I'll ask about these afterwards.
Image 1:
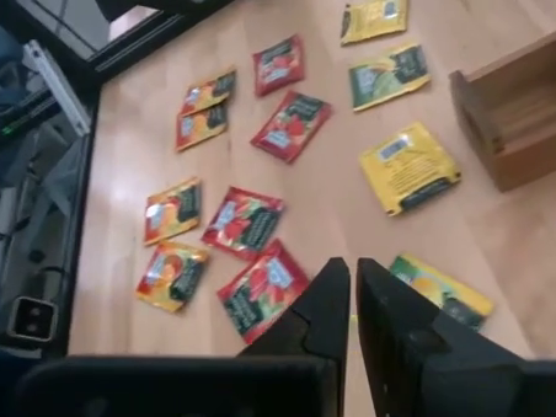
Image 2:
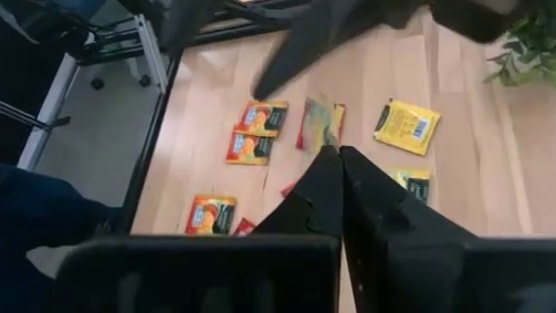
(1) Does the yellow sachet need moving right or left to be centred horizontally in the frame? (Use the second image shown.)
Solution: left
